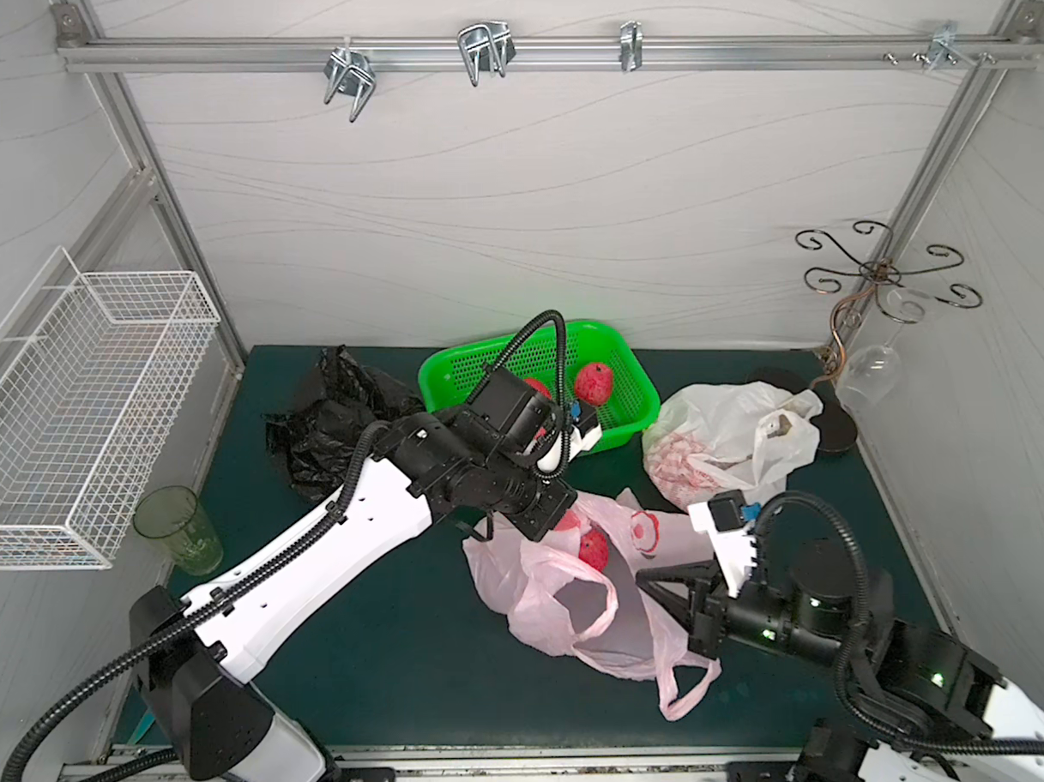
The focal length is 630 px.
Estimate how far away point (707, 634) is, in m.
0.573
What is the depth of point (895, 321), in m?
0.824
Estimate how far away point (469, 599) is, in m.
0.861
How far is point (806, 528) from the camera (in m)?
0.999
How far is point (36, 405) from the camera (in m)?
0.701
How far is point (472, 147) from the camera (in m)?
0.958
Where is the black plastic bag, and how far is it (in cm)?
(341, 408), 97.6 cm
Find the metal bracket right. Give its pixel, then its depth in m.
(943, 42), 0.783 m
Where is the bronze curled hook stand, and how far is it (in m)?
(901, 298), 0.831 m
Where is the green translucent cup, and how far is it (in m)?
(167, 514), 0.858 m
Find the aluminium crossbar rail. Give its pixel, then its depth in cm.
(75, 53), 79.0 cm
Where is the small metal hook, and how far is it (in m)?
(631, 53), 0.803 m
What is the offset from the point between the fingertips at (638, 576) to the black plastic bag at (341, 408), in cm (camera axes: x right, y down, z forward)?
-39.9, -17.9, 31.7
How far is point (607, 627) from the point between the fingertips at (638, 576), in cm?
7.5
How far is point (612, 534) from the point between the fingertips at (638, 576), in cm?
8.8
